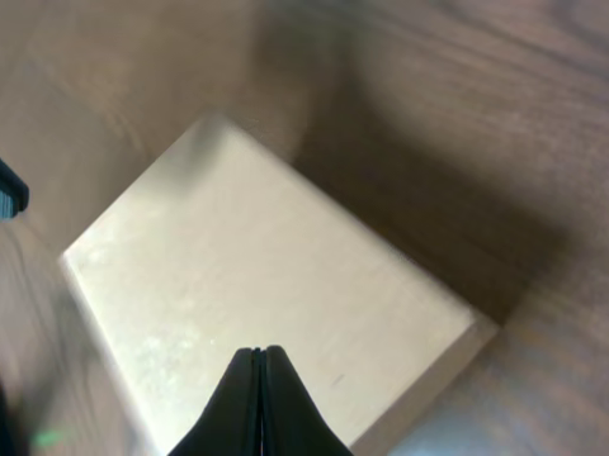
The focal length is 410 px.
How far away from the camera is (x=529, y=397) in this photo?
22.9cm

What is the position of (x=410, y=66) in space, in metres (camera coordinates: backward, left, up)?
(-0.304, -0.076, 0.117)

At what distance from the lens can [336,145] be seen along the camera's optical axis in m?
0.32

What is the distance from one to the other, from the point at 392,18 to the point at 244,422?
1.077ft

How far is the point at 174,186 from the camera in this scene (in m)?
0.24

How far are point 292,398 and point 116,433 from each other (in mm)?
395

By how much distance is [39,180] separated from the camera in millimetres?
567

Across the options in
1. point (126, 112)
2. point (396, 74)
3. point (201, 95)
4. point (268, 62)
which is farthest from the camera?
point (126, 112)

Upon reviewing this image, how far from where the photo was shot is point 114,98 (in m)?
0.51

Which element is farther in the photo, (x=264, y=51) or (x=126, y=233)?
(x=264, y=51)

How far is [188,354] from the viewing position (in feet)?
0.68

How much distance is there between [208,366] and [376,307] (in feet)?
0.29

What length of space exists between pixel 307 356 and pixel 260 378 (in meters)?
0.10

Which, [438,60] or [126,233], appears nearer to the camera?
[126,233]

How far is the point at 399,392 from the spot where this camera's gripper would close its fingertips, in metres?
0.09

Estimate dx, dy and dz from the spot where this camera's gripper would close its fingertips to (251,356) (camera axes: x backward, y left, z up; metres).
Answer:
(0.005, 0.002, 0.006)

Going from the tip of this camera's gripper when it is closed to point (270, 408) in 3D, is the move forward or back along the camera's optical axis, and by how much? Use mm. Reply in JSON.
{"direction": "back", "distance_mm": 26}

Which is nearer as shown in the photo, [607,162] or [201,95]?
[607,162]

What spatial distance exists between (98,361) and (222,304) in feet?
0.96

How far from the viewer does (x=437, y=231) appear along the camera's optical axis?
0.888ft

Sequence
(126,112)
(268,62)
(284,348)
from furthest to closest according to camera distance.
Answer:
1. (126,112)
2. (268,62)
3. (284,348)

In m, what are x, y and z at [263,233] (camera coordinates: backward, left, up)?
(-0.209, 0.021, -0.003)

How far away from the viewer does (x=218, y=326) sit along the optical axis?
20.5 centimetres

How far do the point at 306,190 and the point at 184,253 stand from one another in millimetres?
78

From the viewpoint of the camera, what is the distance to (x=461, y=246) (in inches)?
10.29

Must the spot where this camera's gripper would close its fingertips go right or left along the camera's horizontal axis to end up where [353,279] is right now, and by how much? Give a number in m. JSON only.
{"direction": "right", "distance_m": 0.031}

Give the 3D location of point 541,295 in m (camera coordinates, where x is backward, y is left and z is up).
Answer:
(-0.236, -0.127, -0.037)
